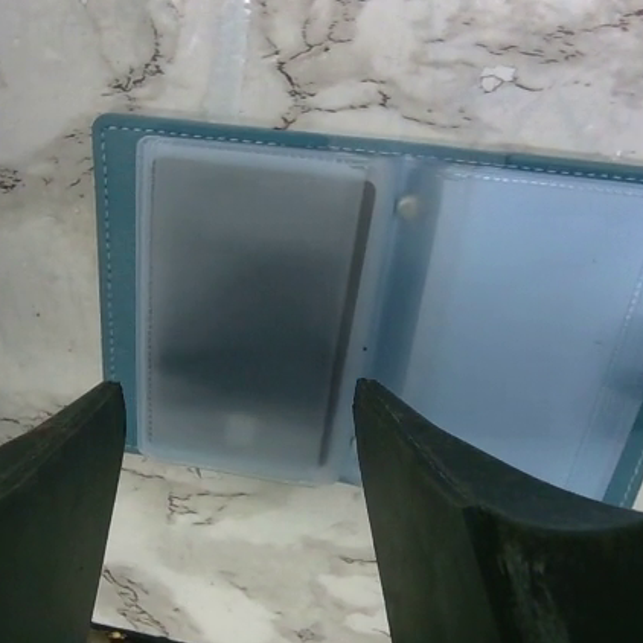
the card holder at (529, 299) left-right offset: right: 2.8 inches
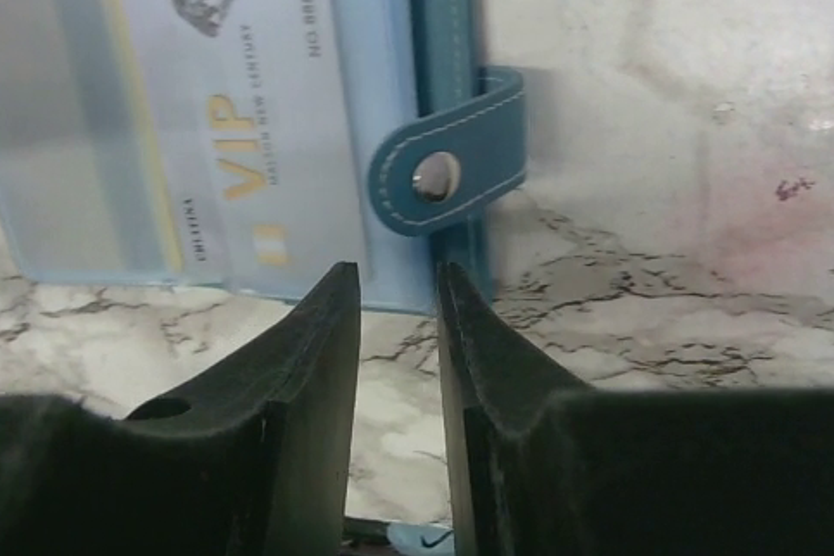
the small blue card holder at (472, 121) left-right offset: right: 0.6 inches
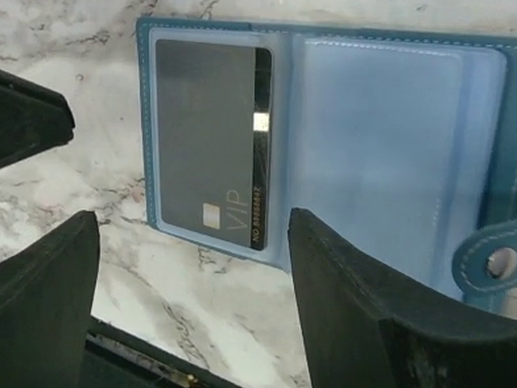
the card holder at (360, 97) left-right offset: right: 2.2 inches
